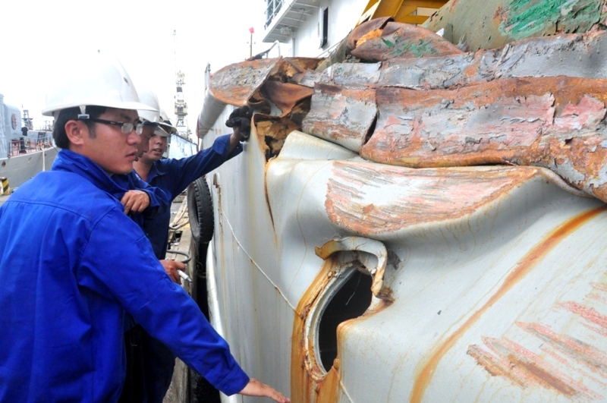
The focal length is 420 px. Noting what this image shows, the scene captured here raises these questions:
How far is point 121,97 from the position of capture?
1.64m

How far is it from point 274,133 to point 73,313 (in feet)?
4.08

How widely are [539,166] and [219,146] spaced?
204 cm

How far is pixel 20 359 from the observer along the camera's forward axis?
1339 millimetres

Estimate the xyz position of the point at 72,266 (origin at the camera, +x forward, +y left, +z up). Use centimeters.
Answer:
(130, 72, -20)

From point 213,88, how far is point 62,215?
176cm

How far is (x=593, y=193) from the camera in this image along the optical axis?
82 centimetres

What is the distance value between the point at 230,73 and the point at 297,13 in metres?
7.01

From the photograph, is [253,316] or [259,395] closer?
[259,395]

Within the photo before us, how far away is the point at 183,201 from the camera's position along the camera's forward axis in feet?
36.2

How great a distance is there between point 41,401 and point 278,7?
33.4ft

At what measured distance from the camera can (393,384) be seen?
0.91 m

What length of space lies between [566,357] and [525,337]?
71 millimetres

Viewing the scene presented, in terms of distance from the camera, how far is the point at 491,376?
2.38ft

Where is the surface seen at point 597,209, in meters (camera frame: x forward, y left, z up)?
(0.87, -0.61, -0.02)

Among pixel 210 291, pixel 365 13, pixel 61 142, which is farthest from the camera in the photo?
pixel 210 291

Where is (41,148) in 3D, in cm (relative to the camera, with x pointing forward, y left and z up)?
(2261, 1415, 287)

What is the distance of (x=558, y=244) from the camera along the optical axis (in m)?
0.85

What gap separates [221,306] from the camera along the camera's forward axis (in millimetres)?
5336

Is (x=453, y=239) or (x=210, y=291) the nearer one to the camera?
(x=453, y=239)

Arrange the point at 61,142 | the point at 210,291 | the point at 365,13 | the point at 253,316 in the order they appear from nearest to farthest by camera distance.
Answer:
1. the point at 61,142
2. the point at 253,316
3. the point at 365,13
4. the point at 210,291

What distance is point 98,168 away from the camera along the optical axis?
4.95 feet

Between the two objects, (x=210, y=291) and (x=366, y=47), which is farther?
(x=210, y=291)
